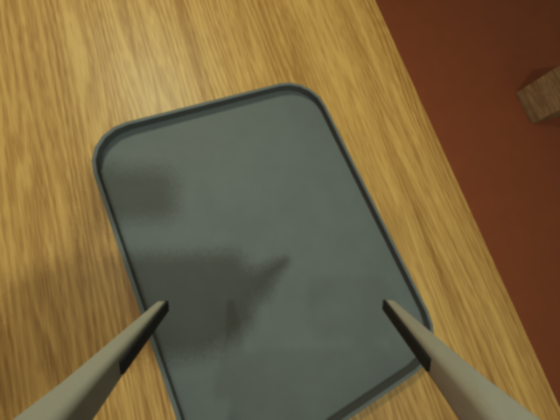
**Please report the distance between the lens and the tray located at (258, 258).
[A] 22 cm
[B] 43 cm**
[A] 22 cm

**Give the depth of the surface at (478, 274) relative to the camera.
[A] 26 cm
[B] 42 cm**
[A] 26 cm

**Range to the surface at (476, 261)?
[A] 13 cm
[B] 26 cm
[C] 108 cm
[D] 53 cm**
[B] 26 cm

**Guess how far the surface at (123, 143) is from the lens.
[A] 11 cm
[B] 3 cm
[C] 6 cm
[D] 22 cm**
[D] 22 cm

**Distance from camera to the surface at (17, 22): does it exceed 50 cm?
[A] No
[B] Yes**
[A] No

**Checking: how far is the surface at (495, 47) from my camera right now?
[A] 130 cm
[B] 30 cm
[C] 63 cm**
[A] 130 cm

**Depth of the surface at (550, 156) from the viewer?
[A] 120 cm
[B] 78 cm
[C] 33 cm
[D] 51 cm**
[A] 120 cm

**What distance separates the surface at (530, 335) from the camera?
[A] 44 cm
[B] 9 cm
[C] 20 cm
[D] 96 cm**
[D] 96 cm

